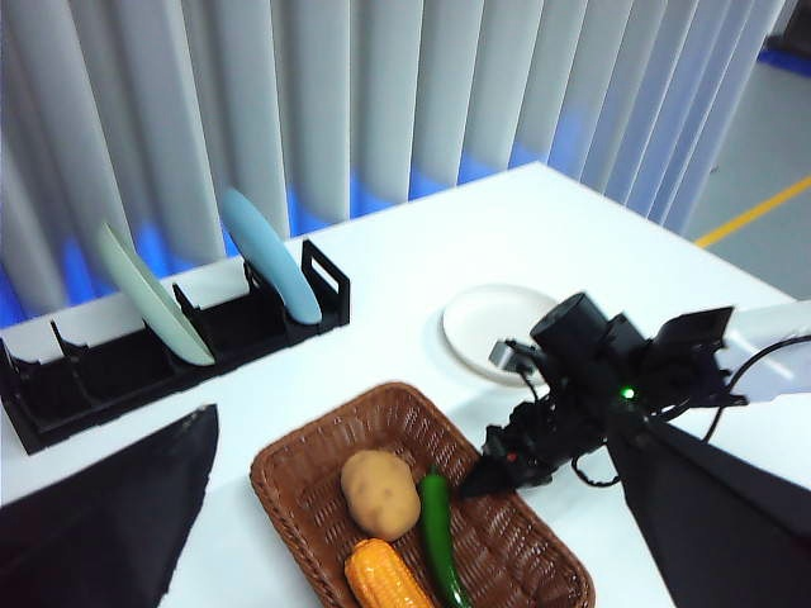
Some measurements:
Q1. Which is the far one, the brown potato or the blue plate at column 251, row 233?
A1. the blue plate

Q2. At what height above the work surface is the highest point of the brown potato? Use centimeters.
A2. 7.7cm

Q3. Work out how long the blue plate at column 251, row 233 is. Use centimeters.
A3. 19.8cm

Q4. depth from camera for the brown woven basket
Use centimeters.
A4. 54.1cm

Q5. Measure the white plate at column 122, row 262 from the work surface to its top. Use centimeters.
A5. 20.2cm

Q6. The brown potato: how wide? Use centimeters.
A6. 6.6cm

